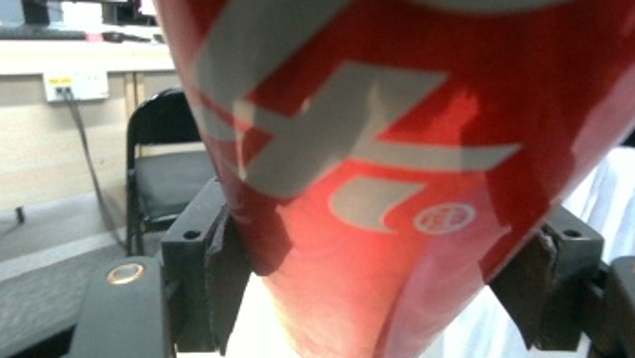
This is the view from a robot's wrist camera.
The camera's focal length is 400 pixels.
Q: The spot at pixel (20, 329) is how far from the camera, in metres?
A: 1.158 metres
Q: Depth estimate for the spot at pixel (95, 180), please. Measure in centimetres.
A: 138.2 centimetres
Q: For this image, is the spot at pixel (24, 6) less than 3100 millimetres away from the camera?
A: Yes
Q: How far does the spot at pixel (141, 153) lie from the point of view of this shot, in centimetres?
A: 142.0 centimetres
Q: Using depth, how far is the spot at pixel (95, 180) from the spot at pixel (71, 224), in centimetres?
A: 37.5 centimetres
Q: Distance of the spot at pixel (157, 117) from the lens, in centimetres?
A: 93.4 centimetres
